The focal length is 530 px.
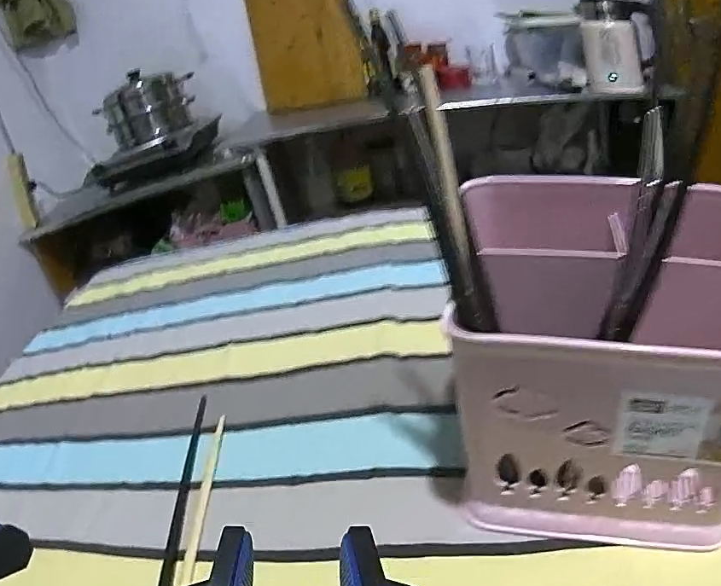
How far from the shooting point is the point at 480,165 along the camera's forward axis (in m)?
1.56

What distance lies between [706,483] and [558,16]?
4.634 ft

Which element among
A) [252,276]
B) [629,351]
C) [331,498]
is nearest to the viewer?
[629,351]

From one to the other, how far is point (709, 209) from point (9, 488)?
49.6 cm

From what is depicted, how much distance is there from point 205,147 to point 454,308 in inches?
53.61

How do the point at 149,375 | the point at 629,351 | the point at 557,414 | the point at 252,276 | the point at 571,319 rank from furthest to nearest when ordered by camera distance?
1. the point at 252,276
2. the point at 149,375
3. the point at 571,319
4. the point at 557,414
5. the point at 629,351

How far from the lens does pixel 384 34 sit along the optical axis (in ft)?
4.82

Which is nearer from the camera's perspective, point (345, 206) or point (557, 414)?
point (557, 414)

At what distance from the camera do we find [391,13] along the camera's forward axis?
1.46m

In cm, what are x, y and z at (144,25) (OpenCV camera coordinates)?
(-65.6, -92.9, 148.0)

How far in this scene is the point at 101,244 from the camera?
1490 millimetres

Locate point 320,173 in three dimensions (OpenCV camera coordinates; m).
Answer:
(-0.112, -0.363, 1.560)

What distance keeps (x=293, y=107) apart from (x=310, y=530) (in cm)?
150.5

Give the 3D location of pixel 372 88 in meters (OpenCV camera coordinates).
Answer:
(0.051, -0.625, 1.514)

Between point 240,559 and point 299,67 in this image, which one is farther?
point 299,67

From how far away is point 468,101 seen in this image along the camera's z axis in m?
1.20

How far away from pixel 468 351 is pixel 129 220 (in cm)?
149.6

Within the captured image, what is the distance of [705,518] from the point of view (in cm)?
19.1

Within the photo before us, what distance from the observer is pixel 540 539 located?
221 mm

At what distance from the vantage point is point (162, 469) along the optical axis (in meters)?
0.32

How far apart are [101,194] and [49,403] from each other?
112.2 centimetres

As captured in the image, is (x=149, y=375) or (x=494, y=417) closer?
(x=494, y=417)

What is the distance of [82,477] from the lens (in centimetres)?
32.1
